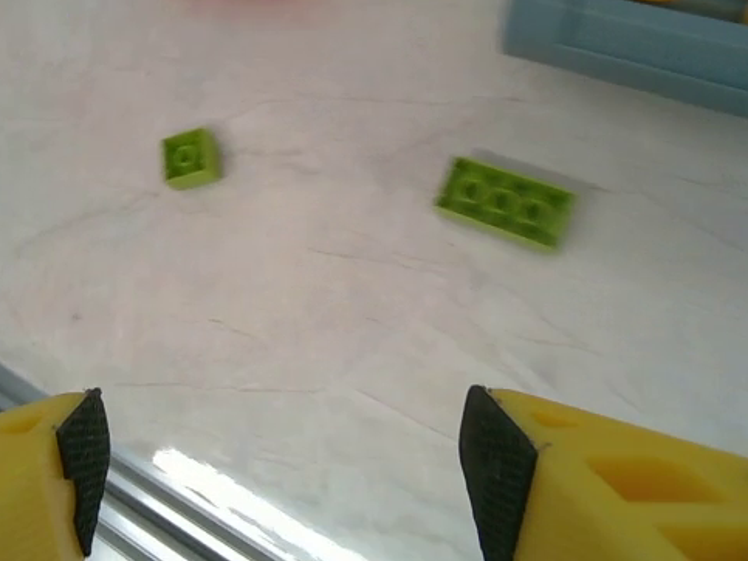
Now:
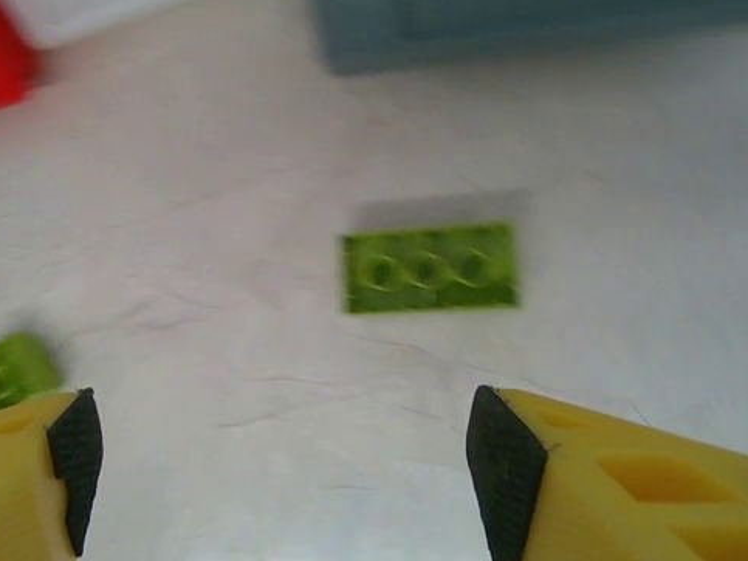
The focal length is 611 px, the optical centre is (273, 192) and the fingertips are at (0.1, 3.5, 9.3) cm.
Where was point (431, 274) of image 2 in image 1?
[505, 202]
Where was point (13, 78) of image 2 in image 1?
out of view
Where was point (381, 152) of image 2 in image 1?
[508, 119]
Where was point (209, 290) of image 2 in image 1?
[346, 160]
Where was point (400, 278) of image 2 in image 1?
[483, 196]
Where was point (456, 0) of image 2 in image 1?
[608, 28]
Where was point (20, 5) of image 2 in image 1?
out of view
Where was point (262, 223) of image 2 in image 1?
[403, 132]
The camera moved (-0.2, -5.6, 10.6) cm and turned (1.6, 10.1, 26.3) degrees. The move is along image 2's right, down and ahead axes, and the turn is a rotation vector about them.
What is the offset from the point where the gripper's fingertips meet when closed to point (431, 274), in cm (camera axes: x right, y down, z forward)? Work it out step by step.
Match in image 1: (505, 202)
Lens distortion: small
Without the rotation = (505, 202) rotated by (-1.6, -10.1, -26.3) degrees = (377, 142)
Disparity in y = 142 - 274 = -132 px
Pixels from centre = 142 - 192 = -50 px
Depth = (focal length * move down - pixels from centre * move ahead) / disparity = (611 * (-5.6) - (-50) * 10.6) / (-132) = (-3421.6 - (-530)) / (-132) = -2891.6 / (-132) = 21.9 cm
Right of the camera = (x - centre x) * depth / focal length = (431 - 273) * 21.9 / 611 = 5.7 cm
Down from the camera = (y - centre y) * depth / focal length = (274 - 192) * 21.9 / 611 = 2.9 cm
Offset = (right, down, depth) - fingertips = (5.7, 2.9, 21.9) - (0.1, 3.5, 9.3) = (5.6, -0.6, 12.6) cm
Between the fingers? no
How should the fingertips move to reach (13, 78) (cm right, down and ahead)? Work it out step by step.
Match in image 1: out of view, so can't triangulate
Depth ~ 27.8 cm
Right of the camera = (x - centre x) * depth / focal length = (13 - 273) * 27.8 / 611 = -11.8 cm
Down from the camera = (y - centre y) * depth / focal length = (78 - 192) * 27.8 / 611 = -5.2 cm
Offset = (right, down, depth) - fingertips = (-11.8, -5.2, 27.8) - (0.1, 3.5, 9.3) = (-11.9, -8.7, 18.5) cm
Between the fingers? no
